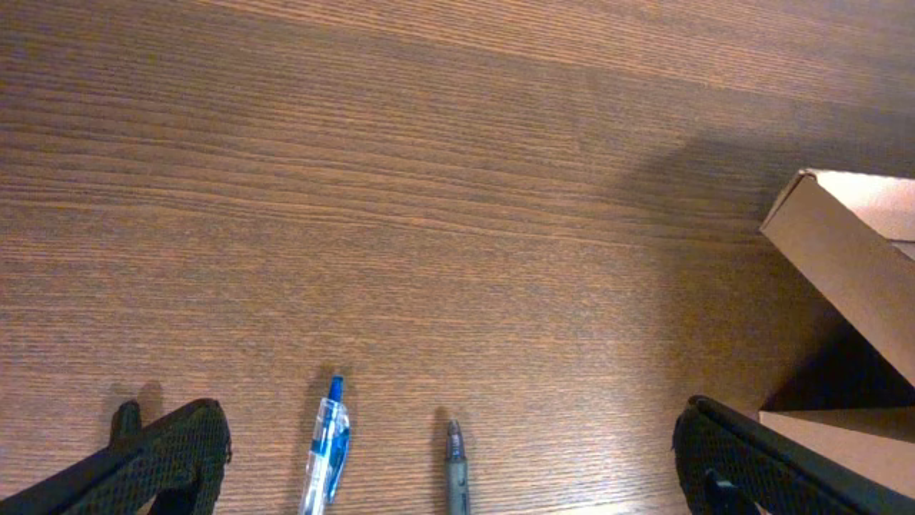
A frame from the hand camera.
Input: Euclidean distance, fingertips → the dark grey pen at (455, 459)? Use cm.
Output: 13.7
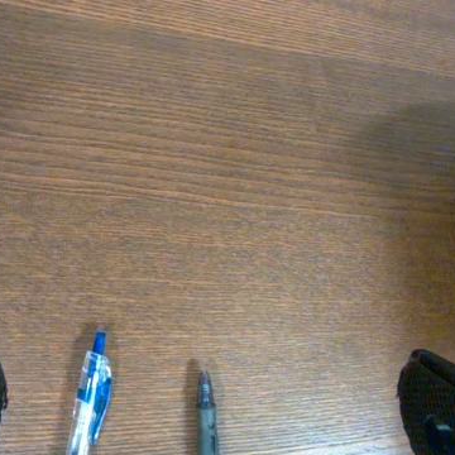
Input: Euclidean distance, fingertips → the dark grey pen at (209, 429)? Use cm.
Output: 13.9
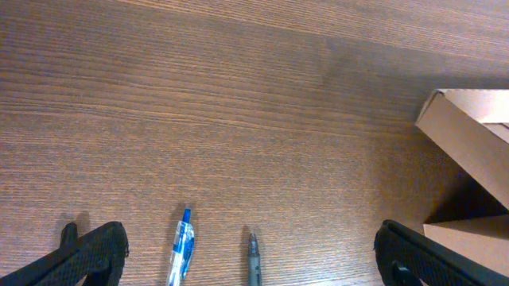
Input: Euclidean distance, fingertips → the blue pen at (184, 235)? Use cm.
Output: 12.8
